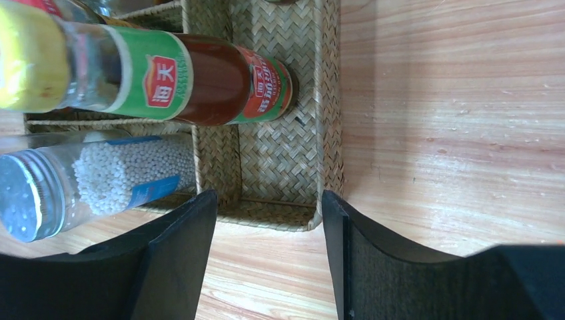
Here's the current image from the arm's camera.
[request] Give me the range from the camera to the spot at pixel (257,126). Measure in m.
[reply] About 0.266 meters.
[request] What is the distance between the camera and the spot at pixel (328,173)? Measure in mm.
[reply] I'd say 191 millimeters.
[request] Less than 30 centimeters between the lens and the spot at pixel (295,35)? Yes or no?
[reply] Yes.
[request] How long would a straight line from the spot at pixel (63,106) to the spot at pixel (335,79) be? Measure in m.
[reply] Around 0.161 meters, point to point.
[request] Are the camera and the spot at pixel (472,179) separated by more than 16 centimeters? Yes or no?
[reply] Yes.
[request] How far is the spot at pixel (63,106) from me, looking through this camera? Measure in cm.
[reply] Approximately 9.9 centimeters.
